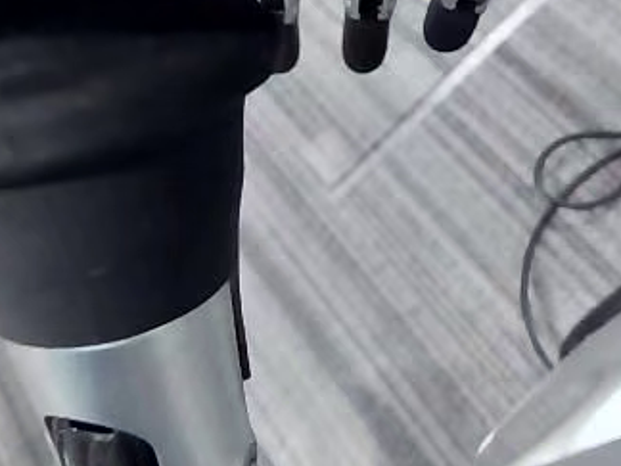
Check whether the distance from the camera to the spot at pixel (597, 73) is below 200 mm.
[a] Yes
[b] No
b
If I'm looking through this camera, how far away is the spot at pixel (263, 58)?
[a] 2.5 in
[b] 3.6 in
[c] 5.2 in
a
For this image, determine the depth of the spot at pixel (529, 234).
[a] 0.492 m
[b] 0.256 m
a
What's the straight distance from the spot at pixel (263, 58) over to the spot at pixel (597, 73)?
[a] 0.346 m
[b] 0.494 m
b
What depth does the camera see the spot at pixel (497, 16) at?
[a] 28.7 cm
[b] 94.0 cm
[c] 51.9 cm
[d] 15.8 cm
c
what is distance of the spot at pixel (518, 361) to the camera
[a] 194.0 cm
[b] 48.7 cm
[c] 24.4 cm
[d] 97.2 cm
b
